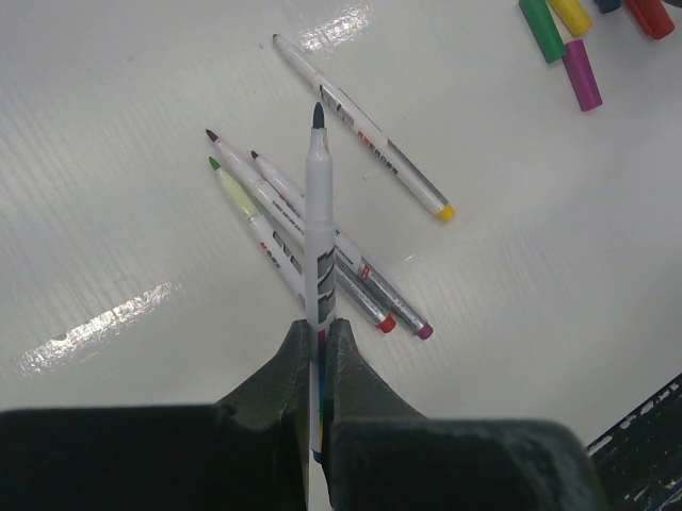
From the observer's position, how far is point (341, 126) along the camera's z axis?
214 millimetres

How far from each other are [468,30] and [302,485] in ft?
0.799

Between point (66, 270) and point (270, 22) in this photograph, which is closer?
point (66, 270)

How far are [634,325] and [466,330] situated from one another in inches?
4.90

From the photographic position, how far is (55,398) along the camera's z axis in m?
0.183

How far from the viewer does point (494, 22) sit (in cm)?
23.7

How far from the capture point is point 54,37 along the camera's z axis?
18.0 centimetres

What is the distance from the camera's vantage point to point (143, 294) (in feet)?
0.629

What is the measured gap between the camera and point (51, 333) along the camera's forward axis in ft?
0.598

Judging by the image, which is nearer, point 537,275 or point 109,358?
point 109,358

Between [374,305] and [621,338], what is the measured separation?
0.174 meters

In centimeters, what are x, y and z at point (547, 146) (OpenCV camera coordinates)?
(12.1, -6.8, 24.7)

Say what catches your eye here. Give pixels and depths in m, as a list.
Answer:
- pen (320, 214): 0.126 m

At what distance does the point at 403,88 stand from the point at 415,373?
0.155m

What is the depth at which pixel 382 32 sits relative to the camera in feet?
0.719

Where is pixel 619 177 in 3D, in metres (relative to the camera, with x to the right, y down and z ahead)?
(0.174, -0.052, 0.262)

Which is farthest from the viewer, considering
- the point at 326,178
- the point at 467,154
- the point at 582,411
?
the point at 582,411

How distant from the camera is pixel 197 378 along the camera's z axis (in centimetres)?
19.9
